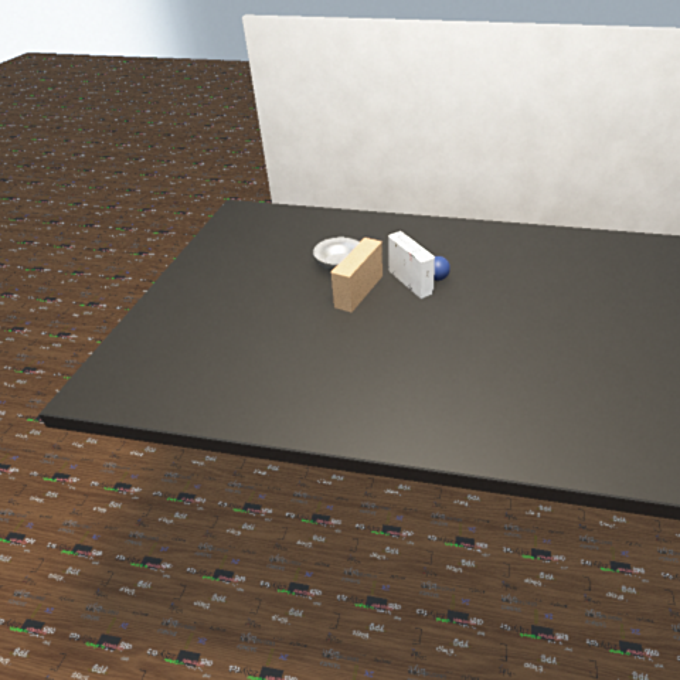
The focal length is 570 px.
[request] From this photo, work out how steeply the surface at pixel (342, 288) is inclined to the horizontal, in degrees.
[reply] 90
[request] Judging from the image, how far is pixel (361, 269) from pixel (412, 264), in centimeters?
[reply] 9
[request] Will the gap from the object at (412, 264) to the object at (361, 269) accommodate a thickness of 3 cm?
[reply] no
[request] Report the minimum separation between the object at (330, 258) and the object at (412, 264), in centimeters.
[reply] 5
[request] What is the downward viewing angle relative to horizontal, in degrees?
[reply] 40
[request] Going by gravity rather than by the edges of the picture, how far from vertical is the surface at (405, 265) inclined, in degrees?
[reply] 0
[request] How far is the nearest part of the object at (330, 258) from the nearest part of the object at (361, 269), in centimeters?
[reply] 1
